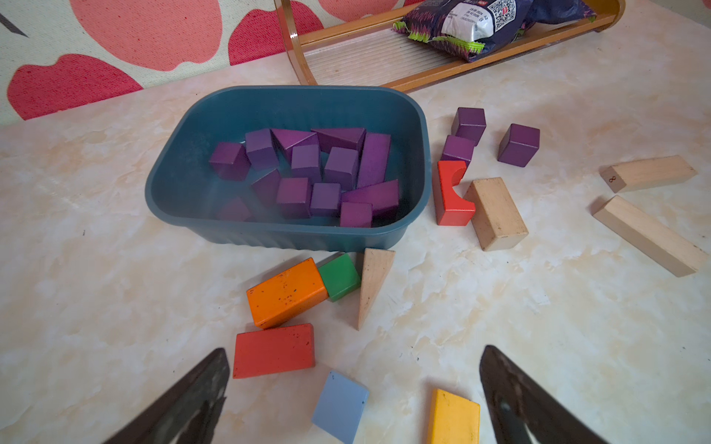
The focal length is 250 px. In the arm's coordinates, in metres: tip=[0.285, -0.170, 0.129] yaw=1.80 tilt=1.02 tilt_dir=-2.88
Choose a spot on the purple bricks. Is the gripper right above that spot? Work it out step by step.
Purple bricks: at (519, 145)
Spot straight below the gripper: (358, 369)
Offset right in the image ~ 0.174 m
Offset up in the image ~ 0.191 m
Image right, in the arm's axes = (cos(yaw), sin(yaw)) = (cos(1.80), sin(1.80)) = (-0.227, 0.974)
Image up, in the arm's axes = (-sin(yaw), cos(yaw)) = (-0.974, -0.227)
Move = offset right * image right + offset up * image up = 0.174 * (-0.227, 0.974) + 0.191 * (-0.974, -0.227) = (-0.226, 0.126) m
New position = tip + move = (0.285, -0.170) + (-0.226, 0.126) = (0.059, -0.044) m
Length of the move = sqrt((-0.226)**2 + 0.126**2) = 0.259 m
Lined up (within 0.02 m)? 0.259 >= 0.02, so no
